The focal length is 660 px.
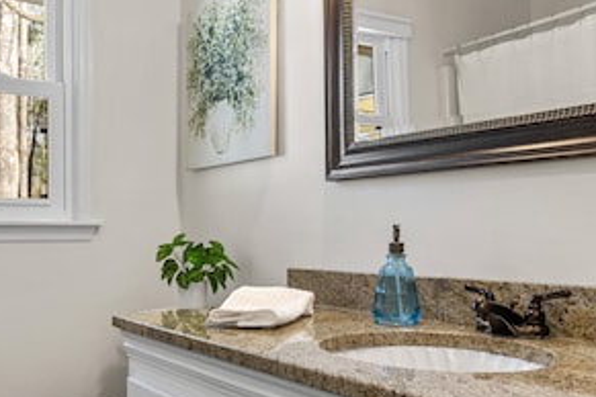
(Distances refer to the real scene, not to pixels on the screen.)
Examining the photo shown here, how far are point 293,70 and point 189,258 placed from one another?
0.71 m

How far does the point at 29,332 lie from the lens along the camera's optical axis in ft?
7.82

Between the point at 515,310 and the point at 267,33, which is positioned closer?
the point at 515,310

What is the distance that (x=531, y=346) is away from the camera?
1.19 meters

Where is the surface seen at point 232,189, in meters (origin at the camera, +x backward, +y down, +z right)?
(-2.43, -0.03, -0.24)

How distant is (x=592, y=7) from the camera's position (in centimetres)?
130

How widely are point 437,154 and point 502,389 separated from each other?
83 centimetres

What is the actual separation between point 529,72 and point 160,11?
178 centimetres

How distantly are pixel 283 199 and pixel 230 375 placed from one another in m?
0.97

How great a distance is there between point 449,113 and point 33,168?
165 cm

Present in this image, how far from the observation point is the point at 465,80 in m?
1.53

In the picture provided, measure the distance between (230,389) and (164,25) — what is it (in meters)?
1.89

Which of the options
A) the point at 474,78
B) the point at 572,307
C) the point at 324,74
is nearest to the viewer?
the point at 572,307

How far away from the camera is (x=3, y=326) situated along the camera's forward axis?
2.33 m

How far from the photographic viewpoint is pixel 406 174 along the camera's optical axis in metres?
1.68

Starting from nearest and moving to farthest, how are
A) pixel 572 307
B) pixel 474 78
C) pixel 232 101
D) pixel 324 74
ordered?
pixel 572 307 < pixel 474 78 < pixel 324 74 < pixel 232 101

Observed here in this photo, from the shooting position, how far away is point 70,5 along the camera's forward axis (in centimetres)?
255

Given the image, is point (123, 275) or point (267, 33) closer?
point (267, 33)

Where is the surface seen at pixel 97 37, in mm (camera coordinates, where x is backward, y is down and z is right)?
(-2586, -616, -774)

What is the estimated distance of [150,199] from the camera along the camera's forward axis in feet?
8.82

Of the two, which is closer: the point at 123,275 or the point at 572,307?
the point at 572,307

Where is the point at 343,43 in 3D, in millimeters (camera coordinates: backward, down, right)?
(-1869, -429, 126)

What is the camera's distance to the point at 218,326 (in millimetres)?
1499
